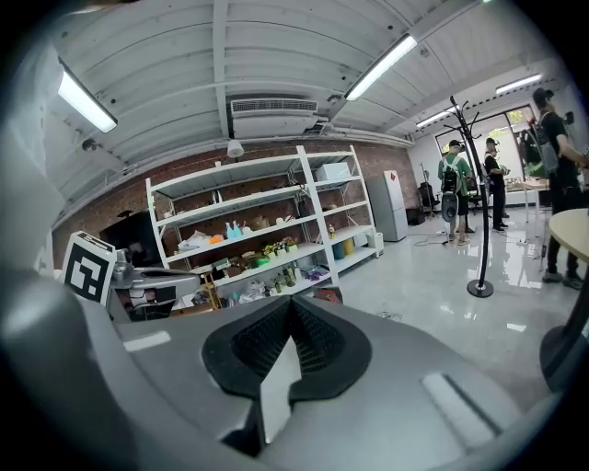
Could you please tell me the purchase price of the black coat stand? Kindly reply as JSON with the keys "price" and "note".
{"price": null, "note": "The price of the coat stand can't be told from the photo."}
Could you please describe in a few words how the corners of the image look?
Dark, with rounded fisheye vignetting.
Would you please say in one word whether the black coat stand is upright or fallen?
Upright
What depth does the camera see the spot at x=328, y=293 at? Use a full sentence.
The image puts the spot at x=328, y=293 at a depth of 0.97 metres.
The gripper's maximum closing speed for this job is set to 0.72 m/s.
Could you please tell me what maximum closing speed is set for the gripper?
It's 0.72 m/s.
